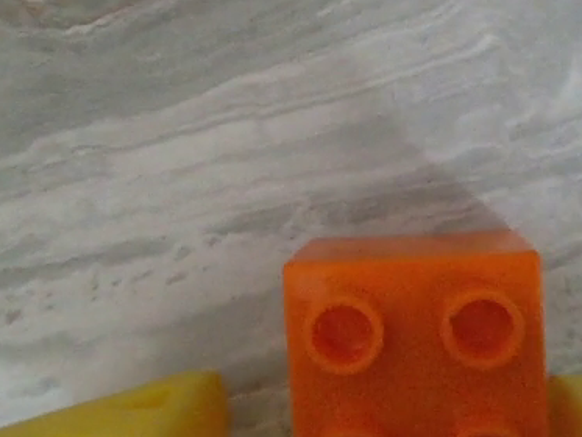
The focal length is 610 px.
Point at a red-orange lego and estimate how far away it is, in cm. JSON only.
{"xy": [415, 394], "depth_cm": 7.5}
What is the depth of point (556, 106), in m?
0.09
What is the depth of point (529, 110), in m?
0.09
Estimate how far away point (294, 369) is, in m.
0.08
